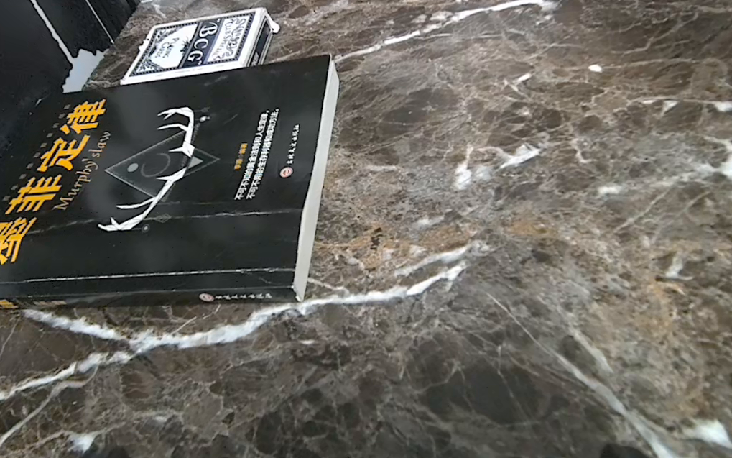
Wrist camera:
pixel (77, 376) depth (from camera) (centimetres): 21.2
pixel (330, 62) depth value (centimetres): 27.9
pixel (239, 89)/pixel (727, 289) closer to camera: pixel (727, 289)
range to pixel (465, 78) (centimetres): 27.4
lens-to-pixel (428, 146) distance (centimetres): 24.9
